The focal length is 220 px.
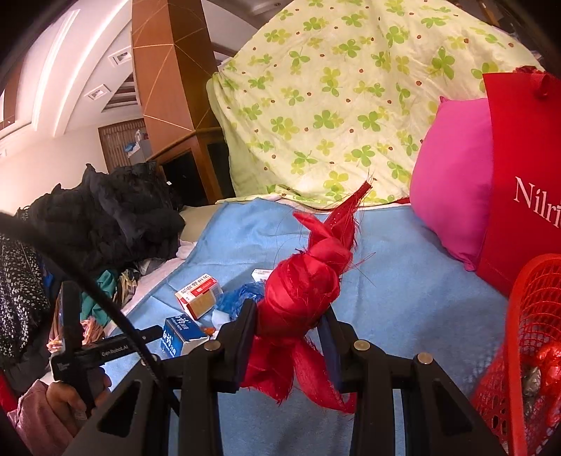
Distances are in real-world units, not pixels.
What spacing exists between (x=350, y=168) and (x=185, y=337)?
0.773 m

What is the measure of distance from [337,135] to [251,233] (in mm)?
557

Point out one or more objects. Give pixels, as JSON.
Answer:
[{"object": "red bag", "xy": [522, 175]}]

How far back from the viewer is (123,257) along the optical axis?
55.9 cm

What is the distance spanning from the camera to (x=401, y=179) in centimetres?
68.5

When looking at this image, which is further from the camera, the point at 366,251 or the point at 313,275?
the point at 366,251

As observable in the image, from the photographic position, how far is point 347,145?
78.8 cm

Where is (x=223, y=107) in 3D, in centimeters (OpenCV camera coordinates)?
(-29.6, -68.0, 86.2)

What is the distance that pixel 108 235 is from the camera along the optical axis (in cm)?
56.0

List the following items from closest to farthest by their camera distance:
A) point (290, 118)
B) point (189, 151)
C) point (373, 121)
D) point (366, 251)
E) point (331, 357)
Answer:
point (331, 357), point (366, 251), point (373, 121), point (290, 118), point (189, 151)

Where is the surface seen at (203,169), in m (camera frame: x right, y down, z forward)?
(-0.393, -0.374, 0.945)

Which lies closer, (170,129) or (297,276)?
(297,276)

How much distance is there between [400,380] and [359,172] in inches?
31.69

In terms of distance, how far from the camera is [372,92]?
0.662 metres

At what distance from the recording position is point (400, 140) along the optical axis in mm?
680

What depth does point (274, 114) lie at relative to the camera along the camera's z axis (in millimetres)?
850

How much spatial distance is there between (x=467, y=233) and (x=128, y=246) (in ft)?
2.834

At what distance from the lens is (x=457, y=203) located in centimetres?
28.6
